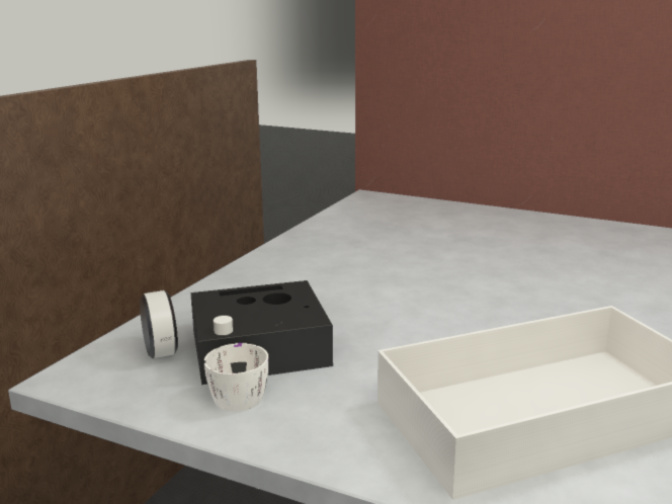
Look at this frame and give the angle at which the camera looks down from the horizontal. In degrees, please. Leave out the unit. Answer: 20
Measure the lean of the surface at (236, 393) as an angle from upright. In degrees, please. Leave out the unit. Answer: 9
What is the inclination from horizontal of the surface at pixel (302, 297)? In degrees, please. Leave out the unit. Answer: 0
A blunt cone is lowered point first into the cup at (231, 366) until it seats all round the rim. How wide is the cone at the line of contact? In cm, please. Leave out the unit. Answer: 7
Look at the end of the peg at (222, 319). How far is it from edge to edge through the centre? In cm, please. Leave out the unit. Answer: 2
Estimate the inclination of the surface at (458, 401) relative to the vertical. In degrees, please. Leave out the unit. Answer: 90
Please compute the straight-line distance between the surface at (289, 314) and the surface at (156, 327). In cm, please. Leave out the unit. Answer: 17
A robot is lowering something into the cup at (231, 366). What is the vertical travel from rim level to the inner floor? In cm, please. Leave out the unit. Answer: 5
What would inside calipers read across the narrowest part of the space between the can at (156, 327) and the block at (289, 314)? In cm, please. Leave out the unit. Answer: 2
